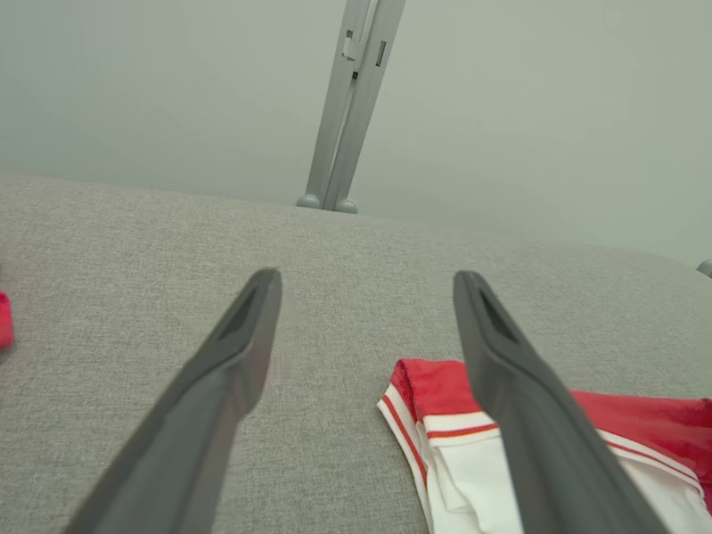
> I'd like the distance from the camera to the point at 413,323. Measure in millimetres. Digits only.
314
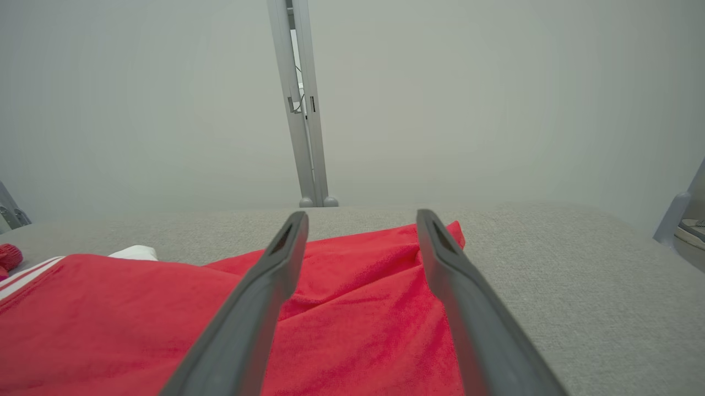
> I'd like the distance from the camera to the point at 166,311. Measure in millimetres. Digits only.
225
